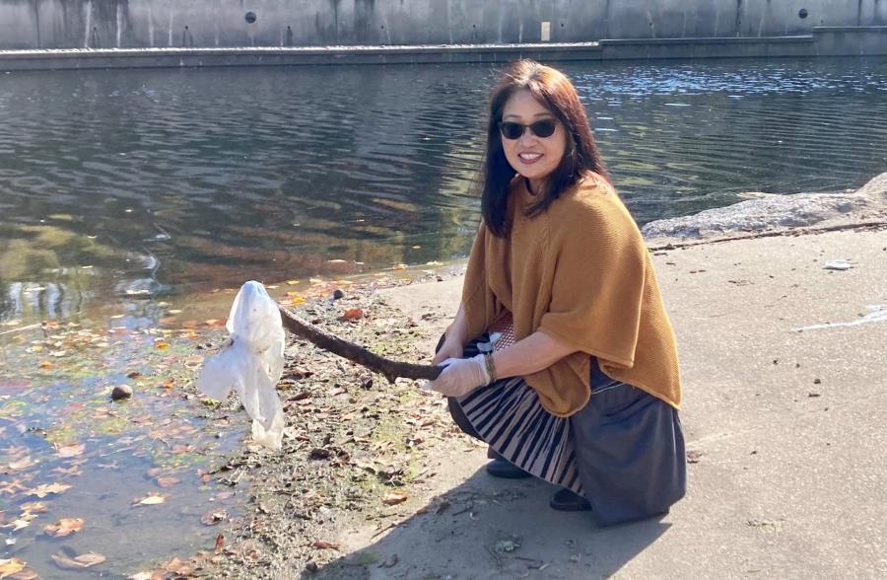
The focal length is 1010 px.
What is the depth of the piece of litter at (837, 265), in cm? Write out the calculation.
Edges: (823, 266), (852, 266)
Real size ≈ 19.0 cm
Apparent size = 852 - 823 = 29 px
Distance = focal length * real size / apparent size = 1010 * 19.0 / 29 = 661.7 cm
